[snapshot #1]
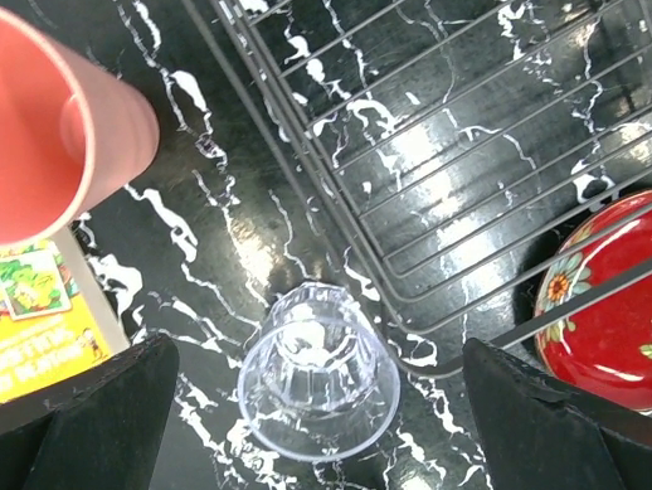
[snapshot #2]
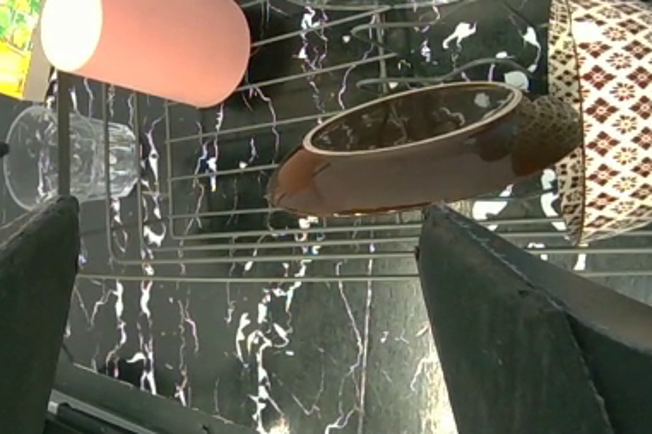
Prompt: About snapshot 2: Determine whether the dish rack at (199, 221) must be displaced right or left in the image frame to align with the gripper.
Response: right

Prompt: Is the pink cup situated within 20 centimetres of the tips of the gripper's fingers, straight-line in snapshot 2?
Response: Nope.

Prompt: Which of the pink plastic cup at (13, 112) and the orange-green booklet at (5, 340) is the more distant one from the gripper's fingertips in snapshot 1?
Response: orange-green booklet

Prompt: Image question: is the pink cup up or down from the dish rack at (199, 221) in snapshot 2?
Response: up

